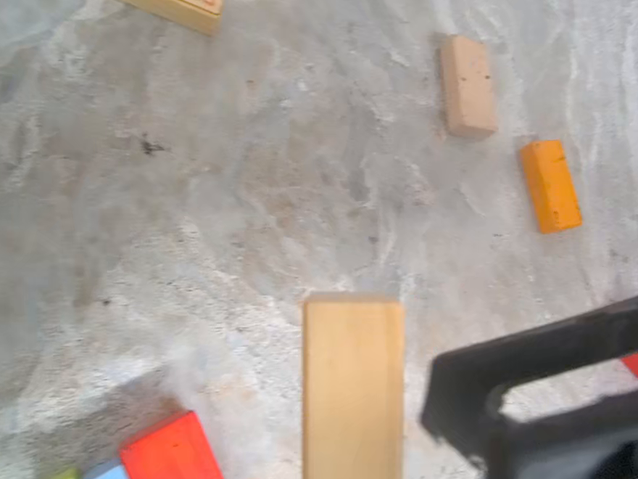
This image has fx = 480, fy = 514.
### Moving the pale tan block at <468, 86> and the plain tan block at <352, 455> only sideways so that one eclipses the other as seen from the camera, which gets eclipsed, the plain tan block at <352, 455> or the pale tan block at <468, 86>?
The pale tan block

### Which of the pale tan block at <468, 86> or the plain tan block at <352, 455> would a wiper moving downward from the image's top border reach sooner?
The pale tan block

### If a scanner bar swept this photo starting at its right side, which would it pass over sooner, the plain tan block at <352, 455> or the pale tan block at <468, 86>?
The pale tan block

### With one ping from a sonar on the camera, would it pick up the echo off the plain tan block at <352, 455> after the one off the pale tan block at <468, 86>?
No

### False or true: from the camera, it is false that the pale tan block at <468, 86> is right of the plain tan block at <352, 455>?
False

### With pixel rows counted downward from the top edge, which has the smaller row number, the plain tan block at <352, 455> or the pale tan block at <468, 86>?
The pale tan block

